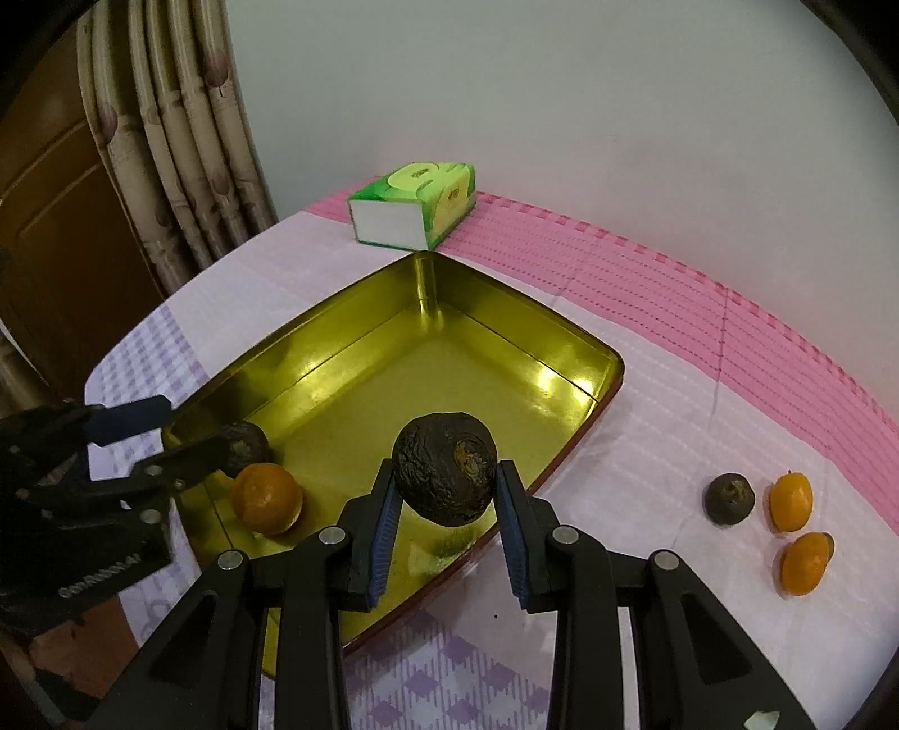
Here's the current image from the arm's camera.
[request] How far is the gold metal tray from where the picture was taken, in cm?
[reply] Around 26.1 centimeters.
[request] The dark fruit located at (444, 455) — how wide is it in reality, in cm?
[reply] Around 3.2 centimeters.
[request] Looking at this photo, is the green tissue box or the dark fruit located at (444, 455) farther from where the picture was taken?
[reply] The green tissue box.
